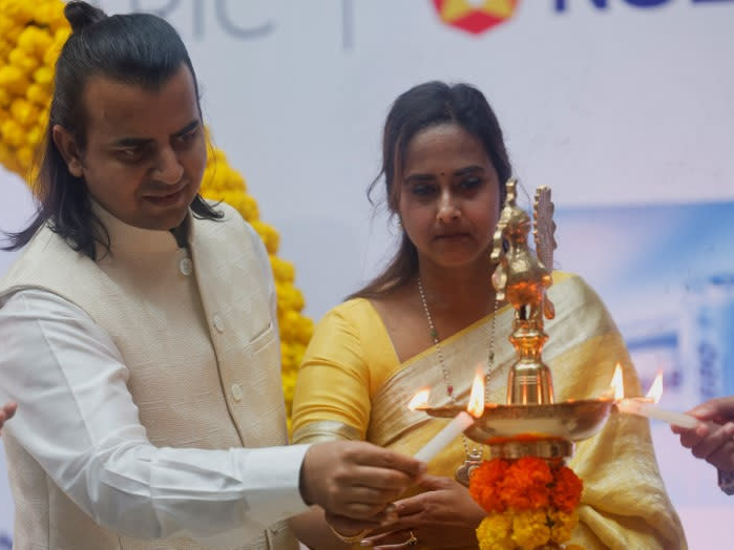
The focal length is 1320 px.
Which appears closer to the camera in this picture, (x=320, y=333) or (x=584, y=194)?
(x=320, y=333)

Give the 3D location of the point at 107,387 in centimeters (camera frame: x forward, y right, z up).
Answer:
(235, -46, -20)

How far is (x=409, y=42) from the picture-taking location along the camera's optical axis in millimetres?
4341

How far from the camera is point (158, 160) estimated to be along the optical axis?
242cm

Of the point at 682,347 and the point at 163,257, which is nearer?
the point at 163,257

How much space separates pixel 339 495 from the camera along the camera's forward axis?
2.05m

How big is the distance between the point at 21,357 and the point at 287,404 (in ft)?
4.55

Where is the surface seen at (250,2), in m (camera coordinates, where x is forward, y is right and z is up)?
(4.42, -0.39, 0.91)

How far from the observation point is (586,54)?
14.0 feet

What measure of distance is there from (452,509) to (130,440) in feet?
2.15

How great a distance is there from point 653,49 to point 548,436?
2.53m

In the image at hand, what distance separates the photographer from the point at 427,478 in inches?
98.9

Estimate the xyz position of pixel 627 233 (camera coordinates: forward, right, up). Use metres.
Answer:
(4.25, 0.84, 0.13)

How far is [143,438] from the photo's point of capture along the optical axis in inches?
91.6

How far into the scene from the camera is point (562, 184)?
14.0 feet

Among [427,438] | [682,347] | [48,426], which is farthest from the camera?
[682,347]

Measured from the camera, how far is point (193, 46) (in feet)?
14.5

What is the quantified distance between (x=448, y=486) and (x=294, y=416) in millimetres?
452

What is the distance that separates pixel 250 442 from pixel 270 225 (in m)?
1.82

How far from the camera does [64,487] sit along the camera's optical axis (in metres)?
2.31

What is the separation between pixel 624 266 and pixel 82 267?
2210 millimetres

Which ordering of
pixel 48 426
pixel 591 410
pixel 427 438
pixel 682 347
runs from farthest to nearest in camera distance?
1. pixel 682 347
2. pixel 427 438
3. pixel 48 426
4. pixel 591 410

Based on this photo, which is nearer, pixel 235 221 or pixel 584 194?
pixel 235 221
